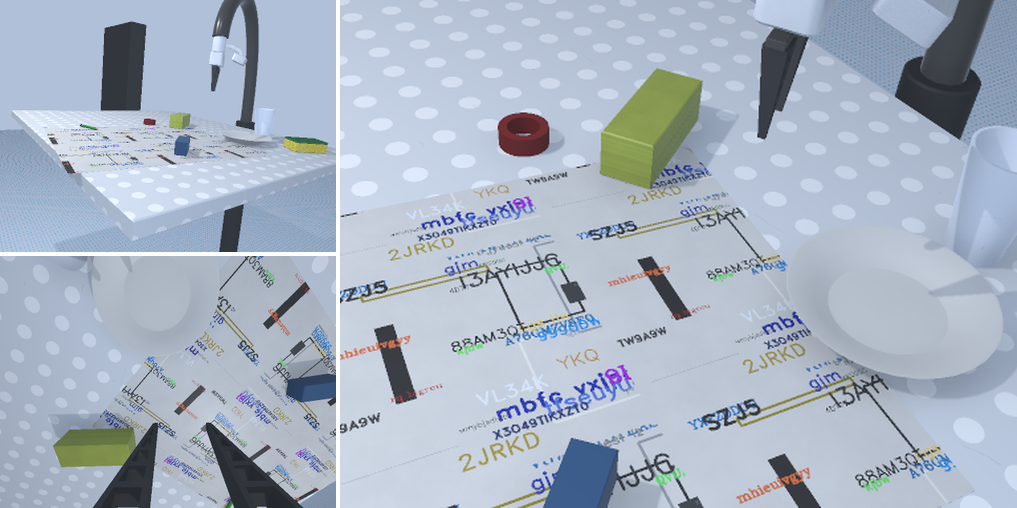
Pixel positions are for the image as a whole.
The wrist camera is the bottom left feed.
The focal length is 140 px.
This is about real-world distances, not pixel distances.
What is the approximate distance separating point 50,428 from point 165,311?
32.5cm

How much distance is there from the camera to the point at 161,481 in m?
0.345

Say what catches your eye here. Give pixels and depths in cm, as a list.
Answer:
- block (95,447): 25.0 cm

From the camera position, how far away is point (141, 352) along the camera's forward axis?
0.227m

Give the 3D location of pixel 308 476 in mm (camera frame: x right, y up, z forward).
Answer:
(348, -235, 341)

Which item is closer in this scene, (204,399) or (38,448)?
(204,399)

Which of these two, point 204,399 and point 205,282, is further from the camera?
point 204,399

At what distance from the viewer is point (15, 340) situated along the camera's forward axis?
9.50 inches

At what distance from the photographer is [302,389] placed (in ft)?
0.771

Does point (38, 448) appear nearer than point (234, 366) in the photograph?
No

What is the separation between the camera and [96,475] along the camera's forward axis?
33.8 cm

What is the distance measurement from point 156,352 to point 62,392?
197 mm

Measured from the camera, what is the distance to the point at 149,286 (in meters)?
0.215

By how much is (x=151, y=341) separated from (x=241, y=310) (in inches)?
5.83

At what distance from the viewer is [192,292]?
0.216 m

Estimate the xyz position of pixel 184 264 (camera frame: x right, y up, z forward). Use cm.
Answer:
(2.3, 16.1, 20.5)

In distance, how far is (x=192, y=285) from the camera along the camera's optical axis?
21.3 cm

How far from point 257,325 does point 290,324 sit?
5.3 centimetres
